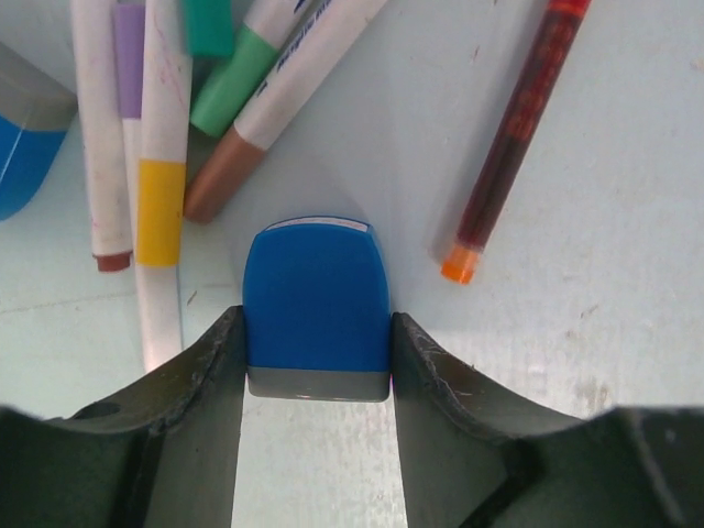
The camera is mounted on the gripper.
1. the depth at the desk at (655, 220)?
approx. 5.5 in
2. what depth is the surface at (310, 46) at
approx. 4.9 in
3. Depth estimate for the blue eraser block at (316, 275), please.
approx. 5.2 in
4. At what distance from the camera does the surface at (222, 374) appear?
approx. 3.6 in
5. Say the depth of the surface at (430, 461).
approx. 3.4 in
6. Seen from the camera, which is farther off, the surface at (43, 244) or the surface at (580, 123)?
the surface at (43, 244)
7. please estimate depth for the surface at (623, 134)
approx. 5.3 in
